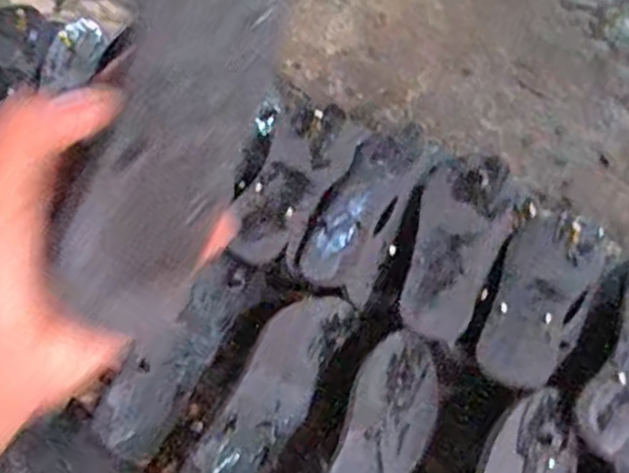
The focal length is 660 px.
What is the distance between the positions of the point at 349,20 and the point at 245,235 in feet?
1.625

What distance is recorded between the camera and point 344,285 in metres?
0.685

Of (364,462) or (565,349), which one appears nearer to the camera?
(364,462)

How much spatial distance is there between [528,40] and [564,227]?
44.3cm

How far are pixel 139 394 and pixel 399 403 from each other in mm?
242

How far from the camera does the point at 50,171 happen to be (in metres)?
0.253

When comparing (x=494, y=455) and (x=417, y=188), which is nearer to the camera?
(x=494, y=455)

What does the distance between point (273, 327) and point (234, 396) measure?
0.250 ft

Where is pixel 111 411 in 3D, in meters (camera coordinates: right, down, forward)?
(-0.184, 0.158, 0.599)

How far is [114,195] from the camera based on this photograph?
26.9 centimetres

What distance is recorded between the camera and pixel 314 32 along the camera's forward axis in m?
1.019

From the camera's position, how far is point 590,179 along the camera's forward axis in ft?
2.887

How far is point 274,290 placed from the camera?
69.4cm

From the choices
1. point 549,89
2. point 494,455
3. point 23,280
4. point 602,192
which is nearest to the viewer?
point 23,280

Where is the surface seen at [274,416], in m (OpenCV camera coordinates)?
(-0.037, 0.165, 0.610)

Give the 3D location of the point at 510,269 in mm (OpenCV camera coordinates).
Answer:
(205, 35, 695)

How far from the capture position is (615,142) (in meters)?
0.923

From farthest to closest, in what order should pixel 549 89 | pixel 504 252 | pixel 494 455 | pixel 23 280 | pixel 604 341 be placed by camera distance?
pixel 549 89, pixel 504 252, pixel 604 341, pixel 494 455, pixel 23 280

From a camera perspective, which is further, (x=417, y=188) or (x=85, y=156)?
(x=417, y=188)

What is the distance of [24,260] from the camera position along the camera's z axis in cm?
25.5

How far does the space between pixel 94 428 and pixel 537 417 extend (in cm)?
39.7

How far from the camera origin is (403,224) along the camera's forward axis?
73.7 cm

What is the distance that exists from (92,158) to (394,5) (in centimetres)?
90.6
